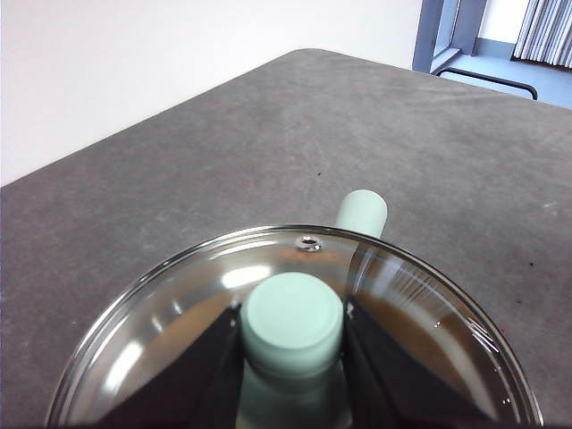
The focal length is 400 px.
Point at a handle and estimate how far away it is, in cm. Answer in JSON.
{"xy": [362, 214], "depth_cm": 25.3}
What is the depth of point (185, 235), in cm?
41.7
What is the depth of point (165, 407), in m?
0.071
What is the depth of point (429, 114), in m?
0.618
